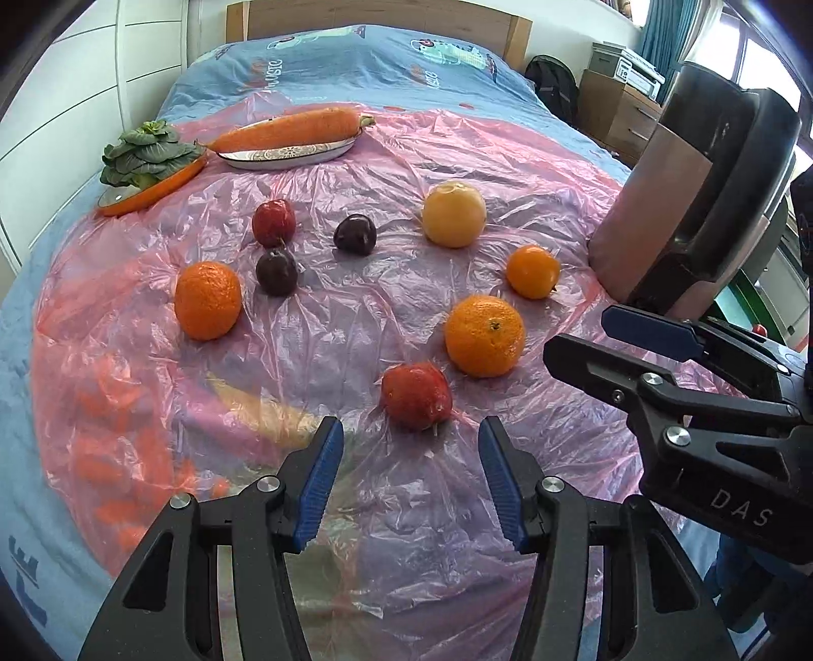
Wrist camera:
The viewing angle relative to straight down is 37°.
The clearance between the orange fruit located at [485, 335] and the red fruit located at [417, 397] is 1.8 centimeters.
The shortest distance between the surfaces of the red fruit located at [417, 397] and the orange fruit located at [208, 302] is 8.7 centimeters.
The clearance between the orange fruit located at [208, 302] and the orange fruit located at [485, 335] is 11.1 centimeters.
